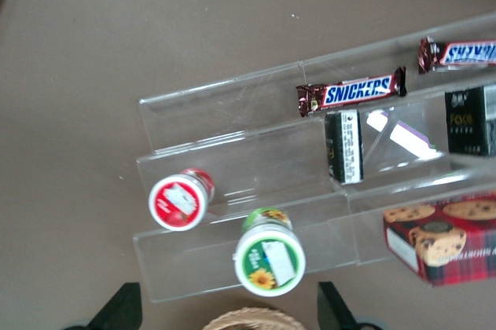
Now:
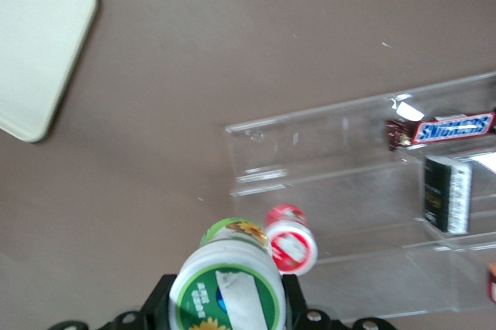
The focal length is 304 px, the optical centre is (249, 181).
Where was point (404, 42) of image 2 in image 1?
[310, 11]
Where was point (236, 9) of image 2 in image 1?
out of view
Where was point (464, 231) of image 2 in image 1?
[359, 179]
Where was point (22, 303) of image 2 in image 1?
out of view
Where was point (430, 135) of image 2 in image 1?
[337, 98]
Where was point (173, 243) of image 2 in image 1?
[93, 226]
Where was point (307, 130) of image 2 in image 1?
[223, 101]
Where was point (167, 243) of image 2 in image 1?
[86, 225]
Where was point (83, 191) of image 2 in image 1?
out of view
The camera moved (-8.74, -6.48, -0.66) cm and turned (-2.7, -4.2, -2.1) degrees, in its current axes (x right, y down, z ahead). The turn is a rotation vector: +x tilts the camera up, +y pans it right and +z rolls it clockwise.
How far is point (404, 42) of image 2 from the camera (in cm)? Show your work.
Same point in image 1: (310, 11)
Lens distortion: small
Corrected for the turn = (310, 11) rotated by (2.7, 4.2, 2.1) degrees = (342, -9)
Parallax in x = 342 - 404 = -62 px
Pixels from centre = 342 - 249 = 93 px
Depth = (focal length · move right - pixels from centre · move ahead) / parallax = (304 · (-8.74) - 93 · (-0.66)) / (-62) = (-2656.96 - (-61.38)) / (-62) = -2595.58 / (-62) = 41.9 cm
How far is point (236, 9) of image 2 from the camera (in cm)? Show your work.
Same point in image 1: out of view, so can't triangulate
Depth ≈ 42.0 cm
